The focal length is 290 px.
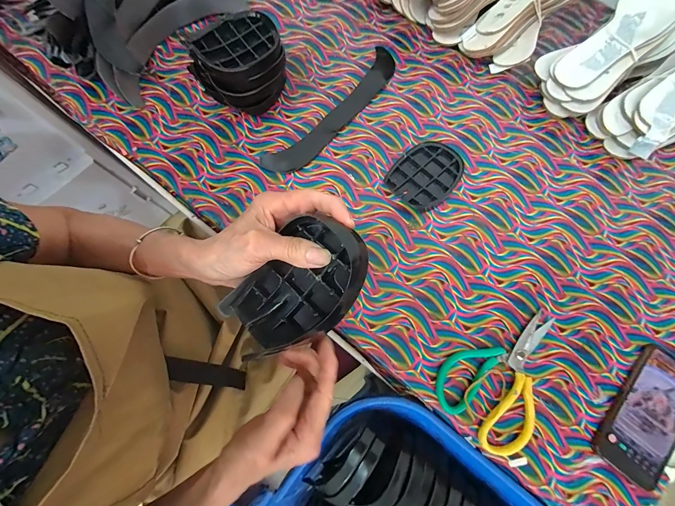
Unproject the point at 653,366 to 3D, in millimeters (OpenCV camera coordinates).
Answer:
(408, 146, 376)

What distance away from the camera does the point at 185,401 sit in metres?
0.365

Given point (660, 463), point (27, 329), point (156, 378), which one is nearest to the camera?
point (27, 329)

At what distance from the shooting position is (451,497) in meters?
0.386

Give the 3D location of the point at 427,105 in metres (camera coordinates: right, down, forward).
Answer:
(0.148, -0.242, 0.475)

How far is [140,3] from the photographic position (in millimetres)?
451

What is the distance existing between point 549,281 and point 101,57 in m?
0.728

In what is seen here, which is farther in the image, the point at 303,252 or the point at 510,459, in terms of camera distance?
the point at 510,459

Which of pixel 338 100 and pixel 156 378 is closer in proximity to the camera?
pixel 156 378

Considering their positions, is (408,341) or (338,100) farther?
(338,100)

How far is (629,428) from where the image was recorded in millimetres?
360

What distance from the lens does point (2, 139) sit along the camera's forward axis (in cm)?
60.7

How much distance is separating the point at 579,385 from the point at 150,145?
69.1cm

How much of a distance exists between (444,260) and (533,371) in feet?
0.596

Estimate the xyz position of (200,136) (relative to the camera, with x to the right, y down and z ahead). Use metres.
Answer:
(-0.211, -0.180, 0.448)

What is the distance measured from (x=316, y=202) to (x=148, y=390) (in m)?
0.243

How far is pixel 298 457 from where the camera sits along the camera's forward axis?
9.25 inches

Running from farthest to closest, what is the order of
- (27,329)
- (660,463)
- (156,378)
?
(660,463)
(156,378)
(27,329)

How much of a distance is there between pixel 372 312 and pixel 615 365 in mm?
329

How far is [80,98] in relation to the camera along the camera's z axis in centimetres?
46.5

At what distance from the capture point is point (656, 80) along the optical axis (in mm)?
423

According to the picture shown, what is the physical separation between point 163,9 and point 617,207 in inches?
30.69

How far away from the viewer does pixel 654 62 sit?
46.0 centimetres
